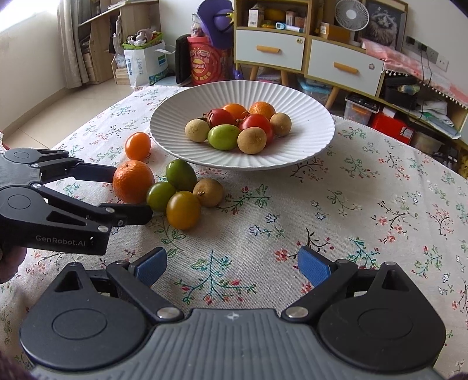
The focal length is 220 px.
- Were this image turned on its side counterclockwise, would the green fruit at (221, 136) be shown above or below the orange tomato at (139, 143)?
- above
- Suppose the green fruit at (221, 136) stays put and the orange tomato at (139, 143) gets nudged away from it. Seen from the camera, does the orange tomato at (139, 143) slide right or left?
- left
